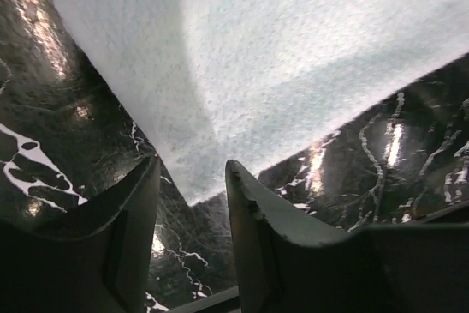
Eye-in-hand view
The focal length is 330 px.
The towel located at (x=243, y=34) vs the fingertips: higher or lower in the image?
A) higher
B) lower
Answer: A) higher
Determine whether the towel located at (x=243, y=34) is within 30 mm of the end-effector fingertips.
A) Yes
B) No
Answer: B) No
